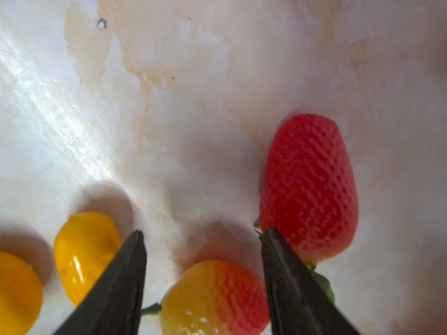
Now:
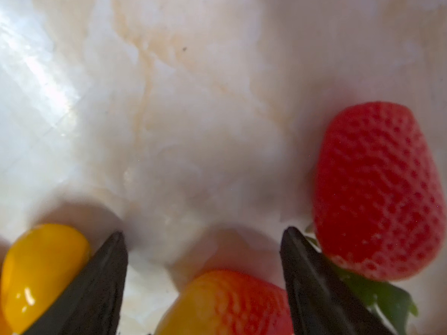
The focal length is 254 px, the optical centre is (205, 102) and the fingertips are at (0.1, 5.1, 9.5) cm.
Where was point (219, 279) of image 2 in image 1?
[213, 266]
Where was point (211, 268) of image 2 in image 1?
[205, 256]
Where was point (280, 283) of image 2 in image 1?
[260, 274]
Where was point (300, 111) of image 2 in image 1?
[264, 121]
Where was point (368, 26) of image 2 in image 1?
[308, 56]
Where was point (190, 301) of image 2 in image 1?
[192, 284]
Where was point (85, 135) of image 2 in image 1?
[101, 144]
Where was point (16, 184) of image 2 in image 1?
[48, 184]
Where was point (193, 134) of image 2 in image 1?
[182, 142]
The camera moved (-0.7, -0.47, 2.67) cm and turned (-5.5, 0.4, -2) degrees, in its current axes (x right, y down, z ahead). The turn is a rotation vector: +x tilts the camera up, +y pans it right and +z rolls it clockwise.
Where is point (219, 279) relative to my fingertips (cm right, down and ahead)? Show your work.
In image 1: (213, 266)
Lens distortion: small
Without the rotation = (213, 266) rotated by (5.5, -0.4, 2) degrees = (206, 233)
Shift in y = 233 - 279 = -46 px
Pixels from centre = 233 - 102 = 131 px
Depth = (focal length * move down - pixels from centre * move ahead) / shift = (254 * (-0.47) - 131 * 2.67) / (-46) = (-119.38 - 349.77) / (-46) = -469.15 / (-46) = 10.2 cm
Right of the camera ~ 0.6 cm
Down from the camera ~ 6.7 cm
Offset = (right, down, depth) - fingertips = (0.6, 6.7, 10.2) - (0.1, 5.1, 9.5) = (0.5, 1.6, 0.7) cm
Between the fingers? maybe
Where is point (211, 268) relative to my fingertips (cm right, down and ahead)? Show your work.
In image 1: (205, 256)
Lens distortion: small
Without the rotation = (205, 256) rotated by (5.5, -0.4, 2) degrees = (199, 224)
Shift in y = 224 - 268 = -44 px
Pixels from centre = 224 - 102 = 122 px
Depth = (focal length * move down - pixels from centre * move ahead) / shift = (254 * (-0.47) - 122 * 2.67) / (-44) = (-119.38 - 325.74) / (-44) = -445.12 / (-44) = 10.1 cm
Right of the camera ~ 0.2 cm
Down from the camera ~ 6.2 cm
Offset = (right, down, depth) - fingertips = (0.2, 6.2, 10.1) - (0.1, 5.1, 9.5) = (0.1, 1.1, 0.6) cm
Between the fingers? maybe
